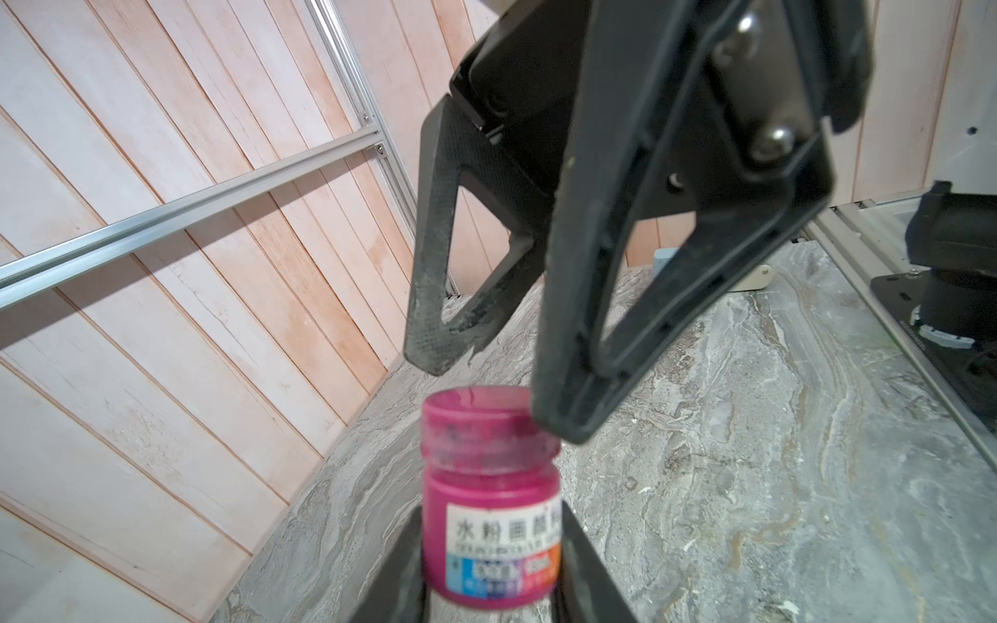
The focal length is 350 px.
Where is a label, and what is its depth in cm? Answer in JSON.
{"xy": [503, 543], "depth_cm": 6.6}
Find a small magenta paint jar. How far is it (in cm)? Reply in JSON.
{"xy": [500, 580], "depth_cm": 6.6}
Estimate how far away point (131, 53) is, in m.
0.412
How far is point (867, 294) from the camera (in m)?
0.408
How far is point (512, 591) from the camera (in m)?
0.066
